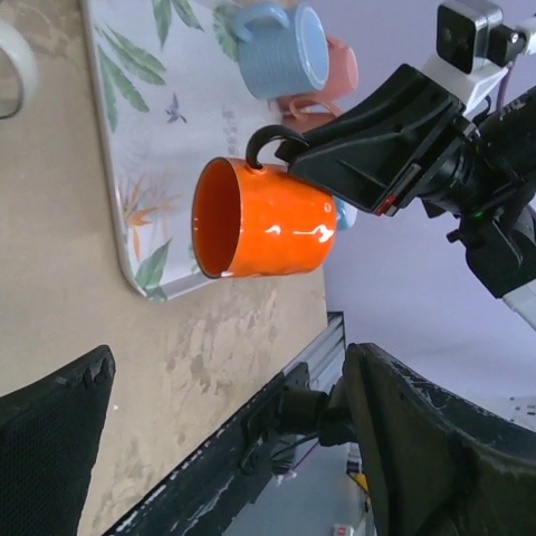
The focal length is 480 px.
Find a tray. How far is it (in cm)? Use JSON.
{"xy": [182, 116], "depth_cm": 48.5}
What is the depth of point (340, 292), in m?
0.924
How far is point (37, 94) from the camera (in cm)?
34.4
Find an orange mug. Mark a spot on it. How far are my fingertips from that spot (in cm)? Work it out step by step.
Where the fingertips would meet: at (238, 353), depth ≈ 14.8 cm
Orange mug: at (261, 214), depth ≈ 31.8 cm
Ahead = object depth - fingertip depth = 31.8 - 14.8 = 17.0 cm
Right of the fingertips ≈ 0.6 cm
Down from the fingertips ≈ -6.3 cm
Total distance = √(ahead² + right² + down²) = √(17.0² + 0.6² + (-6.3)²) = 18.1 cm
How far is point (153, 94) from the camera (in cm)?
44.9
